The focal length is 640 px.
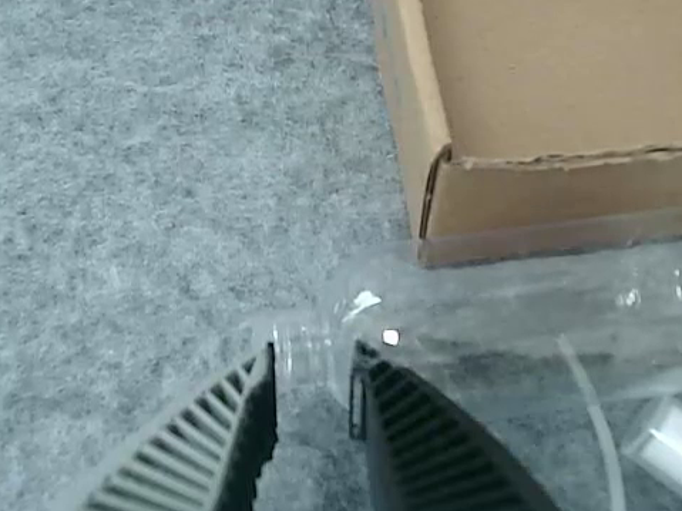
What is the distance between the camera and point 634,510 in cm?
15.5

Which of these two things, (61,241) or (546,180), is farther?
(61,241)

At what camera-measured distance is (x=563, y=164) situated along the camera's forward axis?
0.446 feet

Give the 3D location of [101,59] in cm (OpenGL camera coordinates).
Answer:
(-8.2, 6.7, -22.2)

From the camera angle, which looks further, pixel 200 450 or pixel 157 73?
pixel 157 73

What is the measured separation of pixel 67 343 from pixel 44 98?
87 mm

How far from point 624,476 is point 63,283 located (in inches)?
6.33

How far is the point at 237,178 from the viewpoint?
0.658 feet

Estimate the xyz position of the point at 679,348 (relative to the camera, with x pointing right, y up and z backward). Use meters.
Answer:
(0.077, -0.021, -0.147)

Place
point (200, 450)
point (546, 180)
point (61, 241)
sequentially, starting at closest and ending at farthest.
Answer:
point (200, 450) < point (546, 180) < point (61, 241)

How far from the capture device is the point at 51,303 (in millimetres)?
187

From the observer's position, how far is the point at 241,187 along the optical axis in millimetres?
199

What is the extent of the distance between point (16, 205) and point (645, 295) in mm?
179

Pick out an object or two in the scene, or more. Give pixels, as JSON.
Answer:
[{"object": "uncapped clear bottle", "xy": [561, 308]}]

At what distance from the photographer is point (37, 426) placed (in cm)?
17.3

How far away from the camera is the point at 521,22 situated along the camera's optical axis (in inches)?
8.70

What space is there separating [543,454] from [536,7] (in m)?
0.149

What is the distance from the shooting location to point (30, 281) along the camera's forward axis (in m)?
0.190
